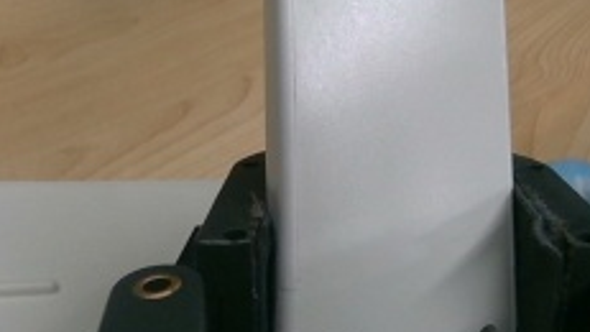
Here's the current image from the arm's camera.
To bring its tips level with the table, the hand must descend 8.9 cm.
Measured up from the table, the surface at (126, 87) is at 0.0 cm.
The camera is 17.5 cm above the table.
